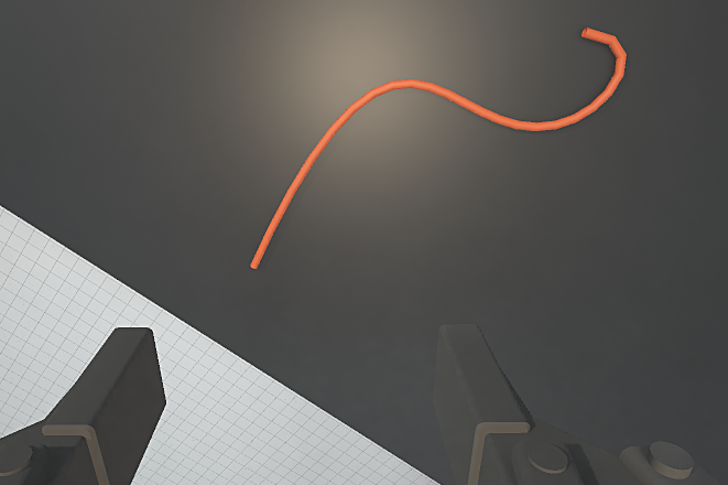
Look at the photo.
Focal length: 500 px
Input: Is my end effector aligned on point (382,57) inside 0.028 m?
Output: nope
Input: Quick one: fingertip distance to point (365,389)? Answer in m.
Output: 0.306 m, roughly.
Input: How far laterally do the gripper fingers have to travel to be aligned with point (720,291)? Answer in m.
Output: Looks like 0.279 m right.
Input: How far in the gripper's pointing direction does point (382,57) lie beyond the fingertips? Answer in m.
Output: 0.233 m from the fingertips.
